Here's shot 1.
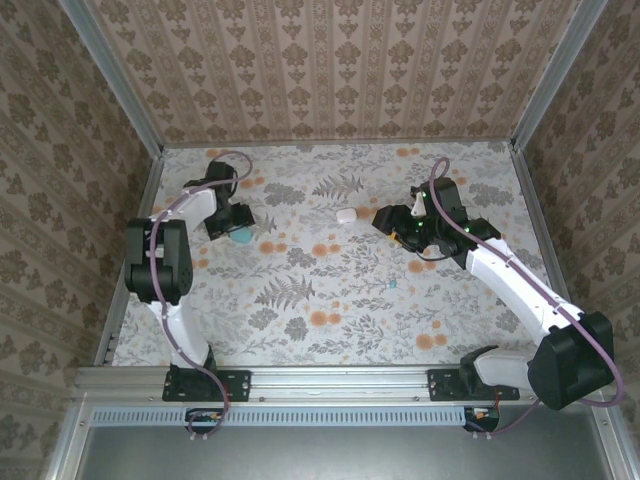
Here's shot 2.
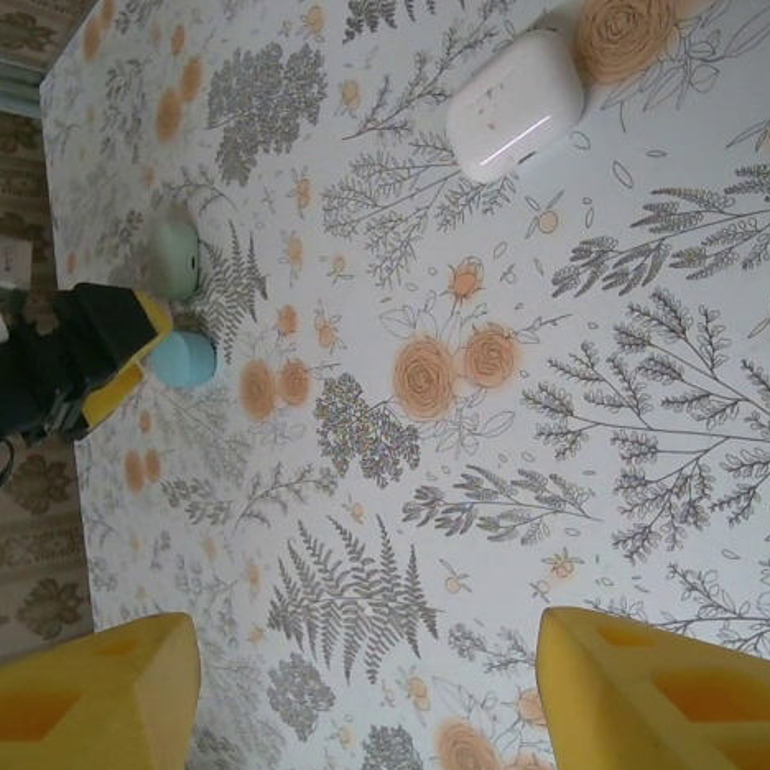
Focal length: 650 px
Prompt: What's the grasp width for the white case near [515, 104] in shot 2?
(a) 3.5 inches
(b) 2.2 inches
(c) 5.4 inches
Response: (b) 2.2 inches

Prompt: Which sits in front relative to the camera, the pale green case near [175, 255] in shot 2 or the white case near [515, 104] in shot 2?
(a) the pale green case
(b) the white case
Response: (b) the white case

